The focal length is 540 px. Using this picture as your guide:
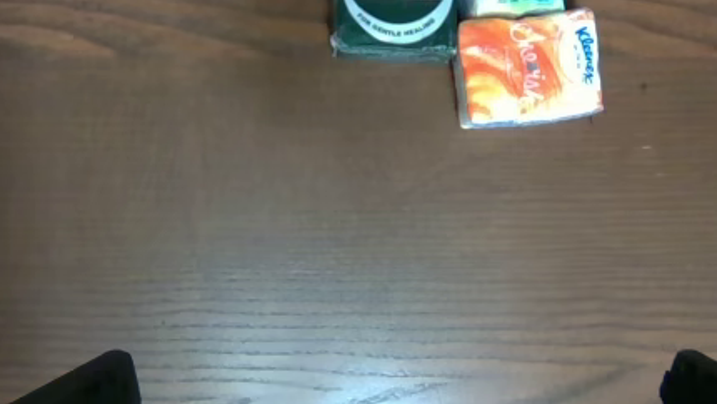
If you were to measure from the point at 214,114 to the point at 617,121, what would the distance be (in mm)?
225

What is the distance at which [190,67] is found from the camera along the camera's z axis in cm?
28.7

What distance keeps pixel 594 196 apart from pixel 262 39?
20.4cm

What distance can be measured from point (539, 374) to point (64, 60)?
1.005 feet

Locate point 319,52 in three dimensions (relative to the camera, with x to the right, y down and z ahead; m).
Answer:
(-0.020, -0.080, 0.290)

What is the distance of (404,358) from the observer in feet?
0.986

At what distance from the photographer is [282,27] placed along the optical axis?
28.9 centimetres

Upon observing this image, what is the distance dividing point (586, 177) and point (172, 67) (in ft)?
0.767

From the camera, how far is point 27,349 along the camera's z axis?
0.290 m

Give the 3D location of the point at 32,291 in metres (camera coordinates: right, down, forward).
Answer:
(-0.166, 0.046, 0.289)

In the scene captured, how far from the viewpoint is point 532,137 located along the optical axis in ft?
0.979

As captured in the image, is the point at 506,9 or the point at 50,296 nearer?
the point at 506,9

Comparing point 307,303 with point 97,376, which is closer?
point 97,376

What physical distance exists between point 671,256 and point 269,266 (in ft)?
0.760

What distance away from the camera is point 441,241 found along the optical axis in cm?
29.8

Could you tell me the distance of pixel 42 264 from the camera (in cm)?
28.8

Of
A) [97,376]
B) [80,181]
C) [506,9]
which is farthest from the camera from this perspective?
[80,181]

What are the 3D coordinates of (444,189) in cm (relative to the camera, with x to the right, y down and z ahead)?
(4.8, -0.7, 29.7)

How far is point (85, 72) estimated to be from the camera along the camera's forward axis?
0.935 ft

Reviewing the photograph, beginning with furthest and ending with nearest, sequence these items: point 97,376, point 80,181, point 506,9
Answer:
point 80,181 → point 506,9 → point 97,376

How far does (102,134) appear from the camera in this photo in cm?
28.7

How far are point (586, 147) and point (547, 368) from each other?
0.128 m

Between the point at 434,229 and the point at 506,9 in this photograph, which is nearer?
the point at 506,9
